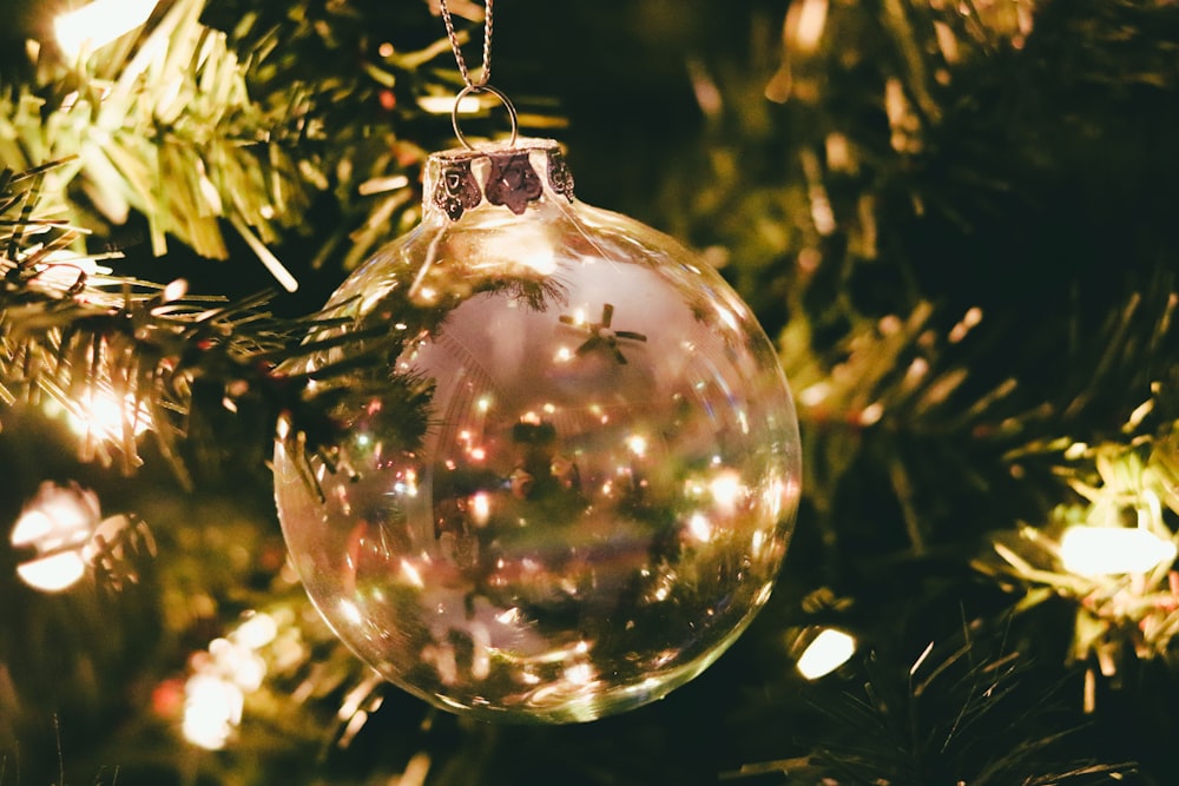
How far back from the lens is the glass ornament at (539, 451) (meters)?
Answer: 0.204 meters
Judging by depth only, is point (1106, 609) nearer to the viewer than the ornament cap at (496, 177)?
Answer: no
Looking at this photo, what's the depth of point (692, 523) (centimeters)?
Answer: 21.0 centimeters
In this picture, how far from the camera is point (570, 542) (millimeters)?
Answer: 205 millimeters
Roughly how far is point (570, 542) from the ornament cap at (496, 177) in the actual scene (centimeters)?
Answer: 6.0 centimeters
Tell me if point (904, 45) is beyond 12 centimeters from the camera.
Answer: yes
